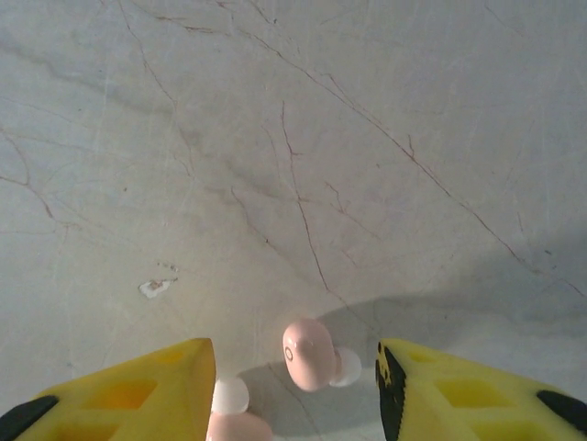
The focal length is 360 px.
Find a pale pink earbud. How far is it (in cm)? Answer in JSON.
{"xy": [309, 353], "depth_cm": 11.1}
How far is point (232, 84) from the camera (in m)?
0.11
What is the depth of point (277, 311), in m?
0.12
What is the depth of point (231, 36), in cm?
10.9
